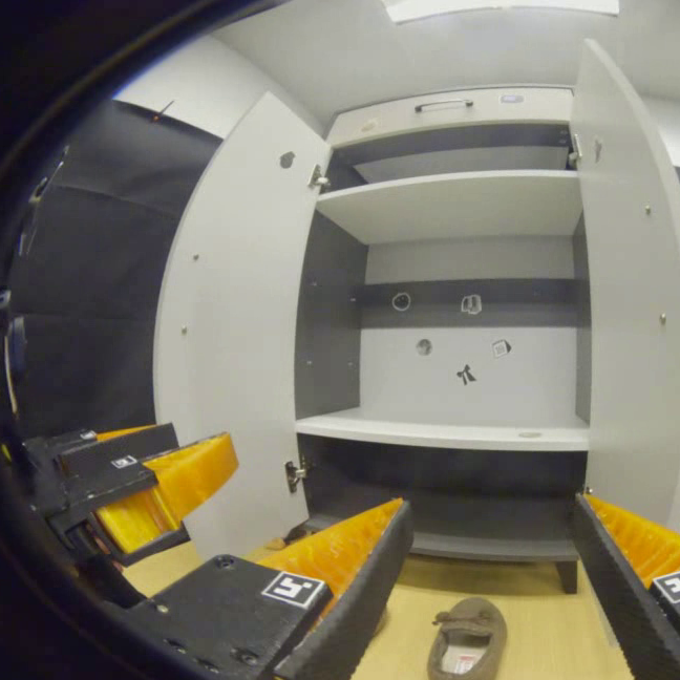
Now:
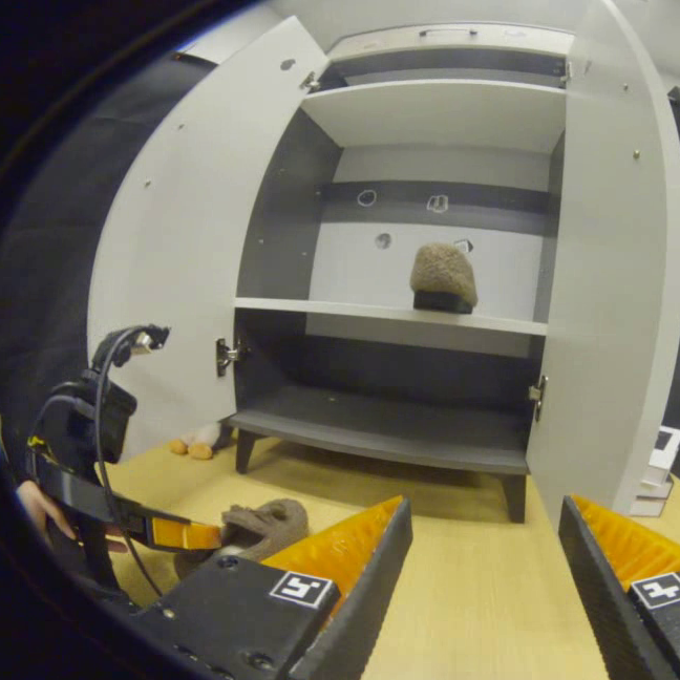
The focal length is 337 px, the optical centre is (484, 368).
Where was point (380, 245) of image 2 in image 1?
[421, 351]
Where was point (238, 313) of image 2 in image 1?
[301, 437]
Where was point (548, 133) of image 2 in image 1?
[567, 216]
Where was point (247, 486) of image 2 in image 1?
hidden
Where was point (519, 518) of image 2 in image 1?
[572, 591]
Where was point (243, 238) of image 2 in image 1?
[291, 362]
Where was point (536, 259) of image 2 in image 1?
[573, 352]
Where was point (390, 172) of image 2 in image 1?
[420, 272]
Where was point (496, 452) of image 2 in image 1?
[549, 543]
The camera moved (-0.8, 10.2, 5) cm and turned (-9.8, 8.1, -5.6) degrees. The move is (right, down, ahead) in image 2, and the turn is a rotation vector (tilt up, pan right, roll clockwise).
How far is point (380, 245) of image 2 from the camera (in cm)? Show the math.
Same point in image 1: (421, 351)
Lens distortion: too large to triangulate
Estimated depth ≈ 63.3 cm
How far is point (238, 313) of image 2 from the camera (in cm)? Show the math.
Same point in image 1: (301, 437)
Lens distortion: too large to triangulate
Estimated depth ≈ 40.8 cm
